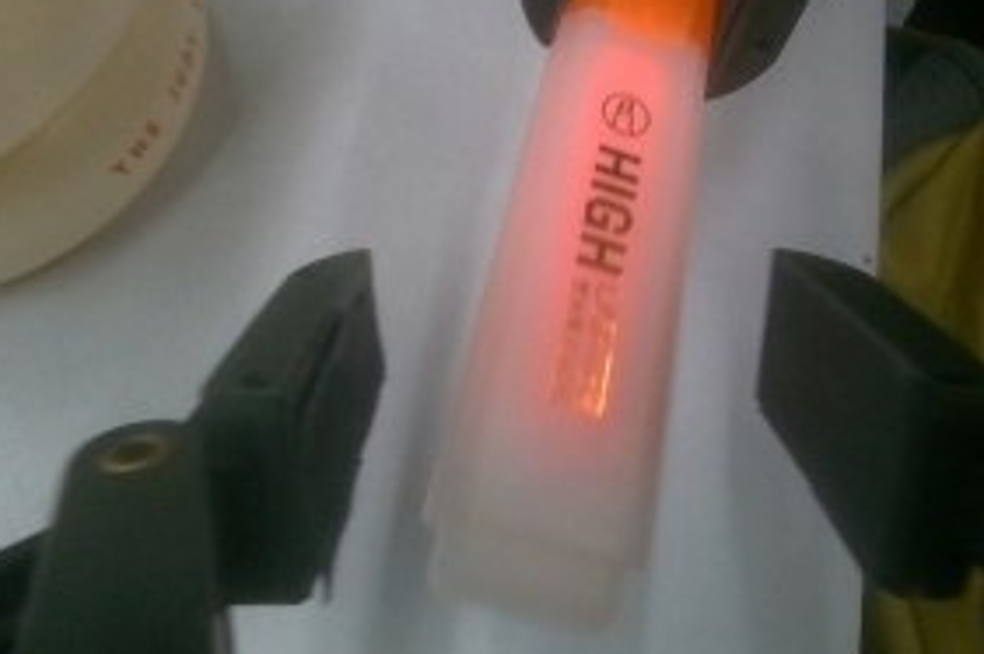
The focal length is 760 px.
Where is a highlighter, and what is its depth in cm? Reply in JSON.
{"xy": [541, 498], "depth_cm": 8.9}
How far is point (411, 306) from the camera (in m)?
0.152
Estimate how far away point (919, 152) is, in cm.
27.2
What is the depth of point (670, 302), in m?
0.099
